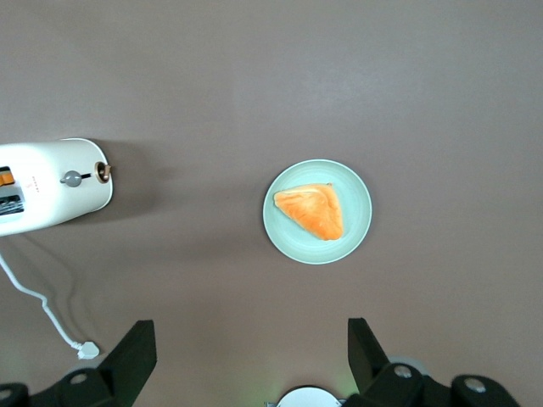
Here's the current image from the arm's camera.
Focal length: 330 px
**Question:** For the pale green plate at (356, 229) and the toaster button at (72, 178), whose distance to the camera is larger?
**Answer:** The pale green plate.

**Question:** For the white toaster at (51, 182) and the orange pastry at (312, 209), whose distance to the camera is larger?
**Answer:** The orange pastry.

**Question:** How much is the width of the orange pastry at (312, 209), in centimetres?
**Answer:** Approximately 9.8 centimetres.

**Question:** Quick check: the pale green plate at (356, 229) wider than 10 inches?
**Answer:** Nope.

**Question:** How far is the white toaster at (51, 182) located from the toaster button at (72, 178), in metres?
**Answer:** Approximately 0.027 metres.

